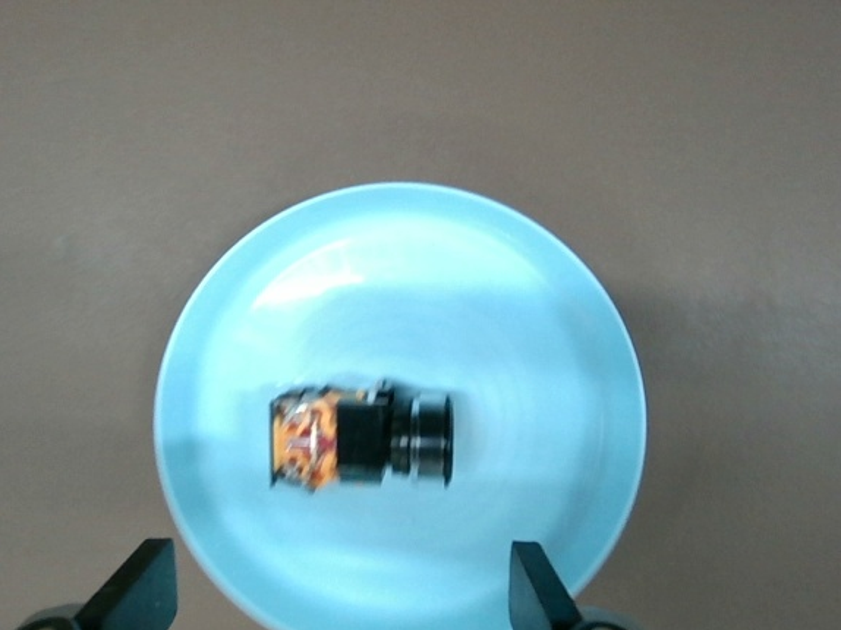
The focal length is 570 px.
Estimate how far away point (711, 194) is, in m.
0.218
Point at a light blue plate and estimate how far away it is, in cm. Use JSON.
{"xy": [427, 286], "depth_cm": 21.8}
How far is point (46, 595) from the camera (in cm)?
24.8
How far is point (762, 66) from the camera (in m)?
0.213
